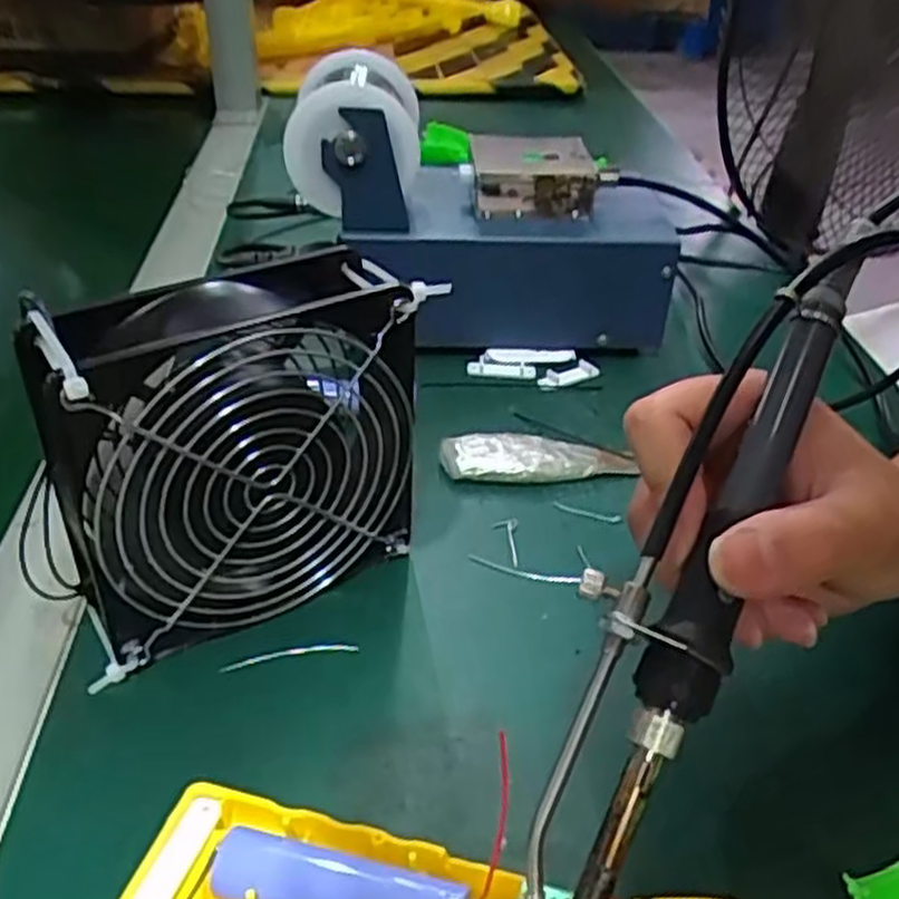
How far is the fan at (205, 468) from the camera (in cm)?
30.5
